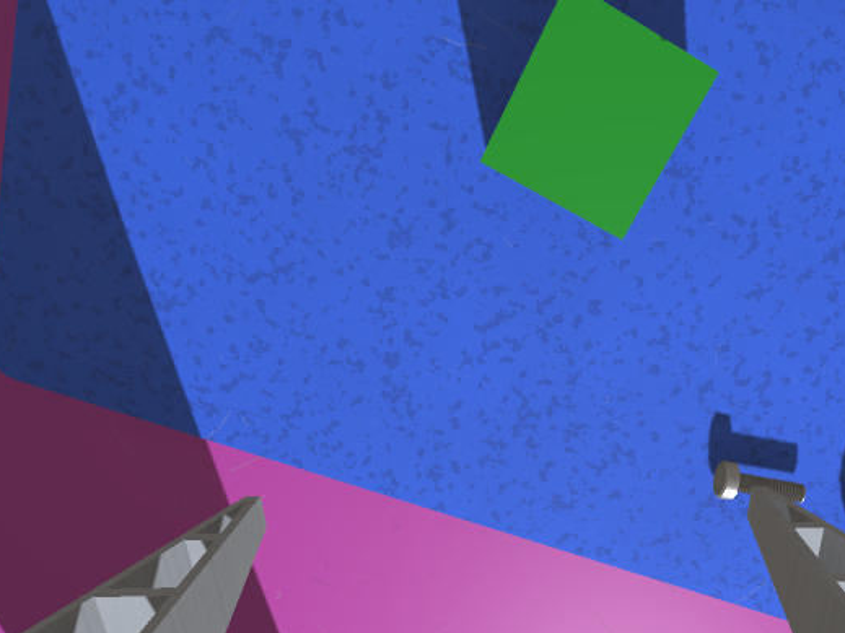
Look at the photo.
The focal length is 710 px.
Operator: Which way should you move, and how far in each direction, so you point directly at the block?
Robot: Right: 20 mm, then up: 65 mm
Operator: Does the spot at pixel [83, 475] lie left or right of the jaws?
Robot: Left
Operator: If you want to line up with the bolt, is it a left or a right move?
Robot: Right
